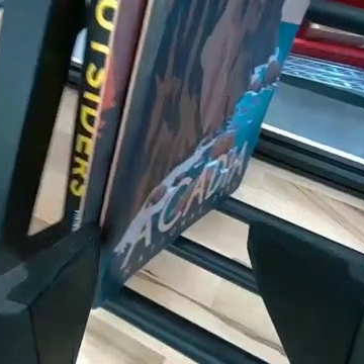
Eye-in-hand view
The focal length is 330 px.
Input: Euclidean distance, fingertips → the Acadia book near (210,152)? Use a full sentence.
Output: Measured from the fingertips, the Acadia book near (210,152) is 2.7in away.
